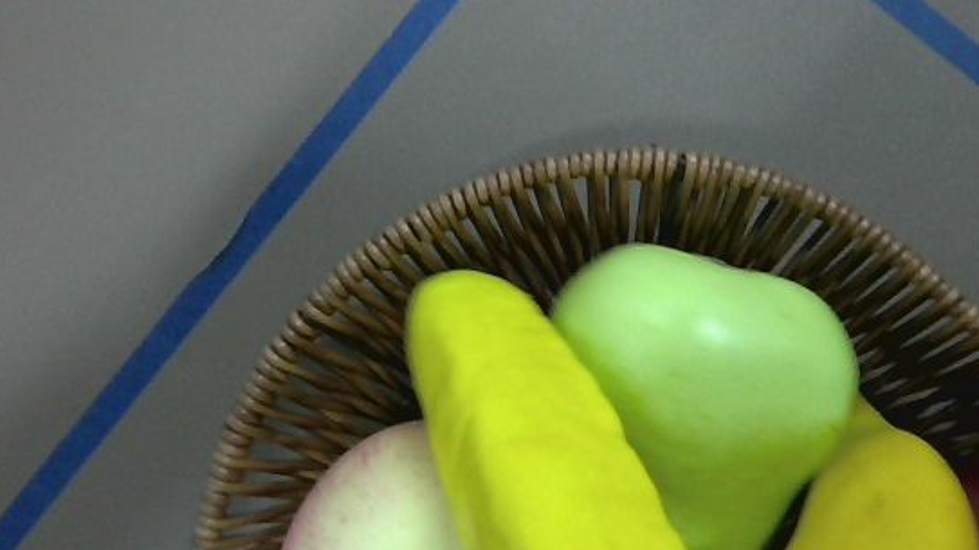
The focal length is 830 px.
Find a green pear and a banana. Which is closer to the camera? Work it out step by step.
Green pear: at (725, 368), depth ≈ 18.2 cm
Banana: at (572, 545), depth ≈ 13.9 cm
Compare the depths: 13.9 < 18.2
Answer: banana
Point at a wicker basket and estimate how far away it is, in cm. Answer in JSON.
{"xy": [945, 374], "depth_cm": 22.2}
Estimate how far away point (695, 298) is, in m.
0.19
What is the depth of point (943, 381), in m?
0.22
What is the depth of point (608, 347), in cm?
18.6
